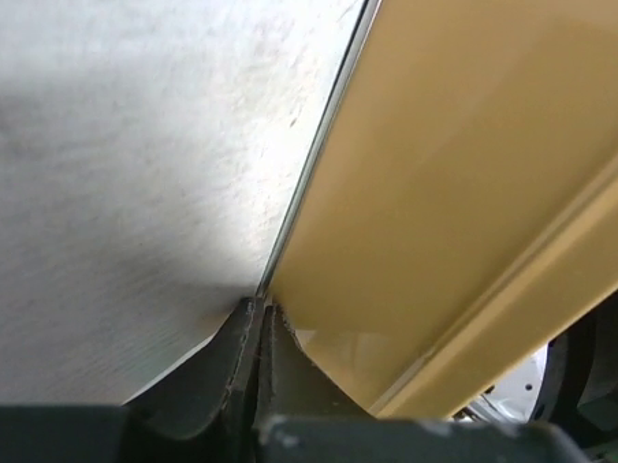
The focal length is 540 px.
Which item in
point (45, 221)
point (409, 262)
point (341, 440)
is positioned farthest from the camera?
point (409, 262)

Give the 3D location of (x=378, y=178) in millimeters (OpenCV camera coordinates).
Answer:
(13, -10, 101)

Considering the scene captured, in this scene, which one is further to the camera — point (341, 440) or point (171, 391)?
point (171, 391)

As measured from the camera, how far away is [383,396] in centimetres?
12.3

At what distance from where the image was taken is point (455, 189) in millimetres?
92

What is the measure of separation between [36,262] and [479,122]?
66 millimetres

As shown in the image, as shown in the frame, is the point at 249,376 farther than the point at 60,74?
Yes

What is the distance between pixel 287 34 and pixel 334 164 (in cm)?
3.5

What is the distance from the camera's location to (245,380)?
0.289 ft

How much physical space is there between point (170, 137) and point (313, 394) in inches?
1.73

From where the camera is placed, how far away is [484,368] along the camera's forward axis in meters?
0.10

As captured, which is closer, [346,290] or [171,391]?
[171,391]

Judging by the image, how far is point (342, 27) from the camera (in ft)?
0.29

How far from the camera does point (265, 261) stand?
0.441ft

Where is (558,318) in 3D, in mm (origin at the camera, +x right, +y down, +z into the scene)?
(41, 15, 90)

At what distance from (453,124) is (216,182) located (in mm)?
39

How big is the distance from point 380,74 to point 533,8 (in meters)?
0.03

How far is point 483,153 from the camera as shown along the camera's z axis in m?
0.09

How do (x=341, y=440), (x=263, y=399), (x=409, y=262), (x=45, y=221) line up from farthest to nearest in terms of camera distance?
(x=409, y=262)
(x=263, y=399)
(x=45, y=221)
(x=341, y=440)

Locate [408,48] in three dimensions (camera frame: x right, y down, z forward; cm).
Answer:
(1.6, -2.9, 8.7)

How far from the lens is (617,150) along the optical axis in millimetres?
74

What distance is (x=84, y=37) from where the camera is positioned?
4.8cm

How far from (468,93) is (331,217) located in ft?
0.13
